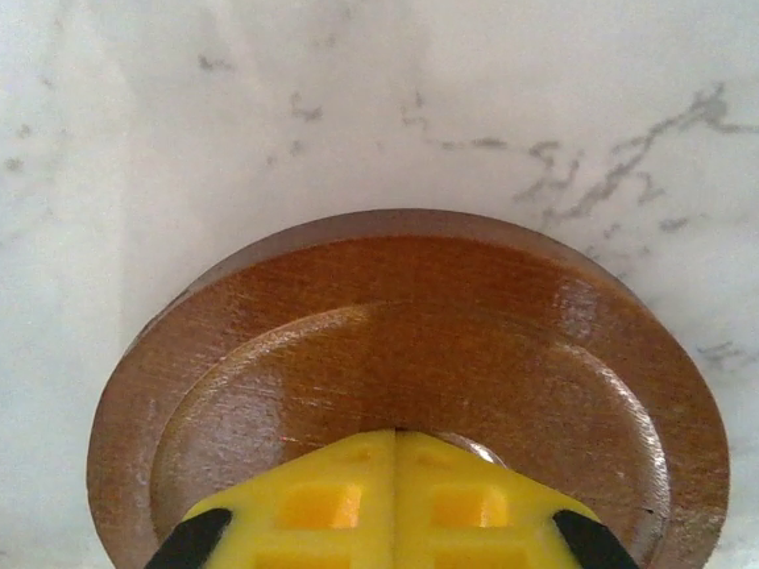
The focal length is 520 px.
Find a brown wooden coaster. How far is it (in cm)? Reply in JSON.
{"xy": [418, 360], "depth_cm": 7.9}
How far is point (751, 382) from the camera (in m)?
0.09
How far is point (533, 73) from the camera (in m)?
0.07
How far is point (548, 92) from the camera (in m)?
0.07
